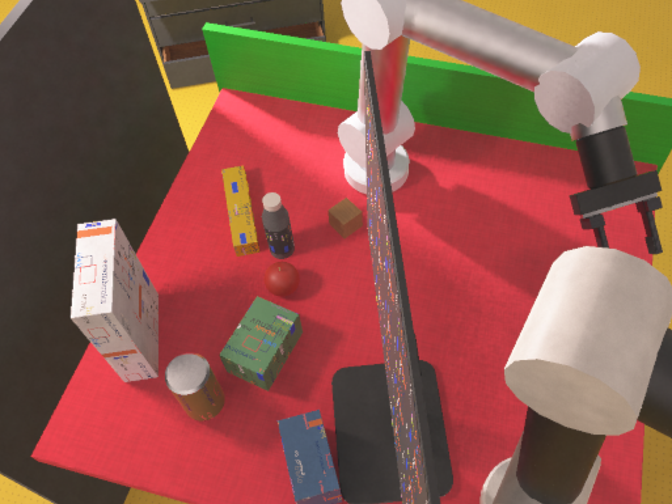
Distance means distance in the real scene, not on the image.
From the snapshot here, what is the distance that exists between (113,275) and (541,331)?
0.647 metres

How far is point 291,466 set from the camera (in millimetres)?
941

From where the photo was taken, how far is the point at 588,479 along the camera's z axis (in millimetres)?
828

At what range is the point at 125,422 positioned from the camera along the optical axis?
1077 millimetres

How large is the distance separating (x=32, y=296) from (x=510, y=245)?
2.864ft

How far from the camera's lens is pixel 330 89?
1.392 meters

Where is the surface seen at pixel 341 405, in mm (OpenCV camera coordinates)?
(9, 243, 1062)

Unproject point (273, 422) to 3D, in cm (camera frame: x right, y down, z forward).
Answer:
(-9.9, 27.0, 106.3)

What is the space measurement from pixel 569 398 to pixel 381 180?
0.285m

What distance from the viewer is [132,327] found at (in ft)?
3.324

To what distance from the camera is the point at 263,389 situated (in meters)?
1.094

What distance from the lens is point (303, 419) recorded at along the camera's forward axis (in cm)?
97.8

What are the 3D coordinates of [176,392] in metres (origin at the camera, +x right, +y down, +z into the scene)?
(-0.230, 0.202, 0.973)

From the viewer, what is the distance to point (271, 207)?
111.3cm

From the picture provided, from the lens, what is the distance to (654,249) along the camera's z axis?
3.024 feet
